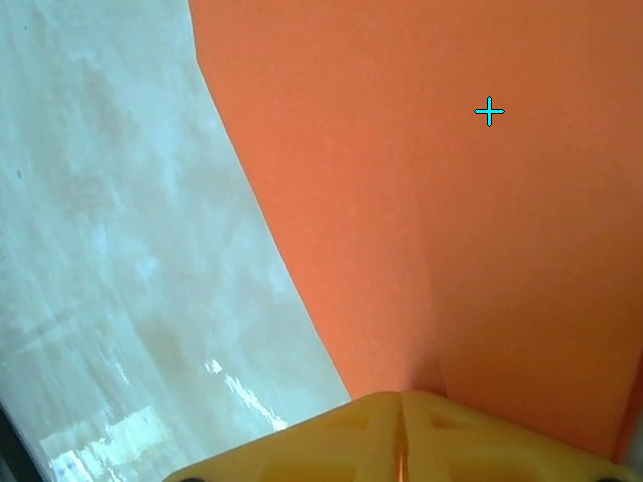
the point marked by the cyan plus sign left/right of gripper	Right.
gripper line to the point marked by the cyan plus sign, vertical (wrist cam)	Up: 5.2 cm.
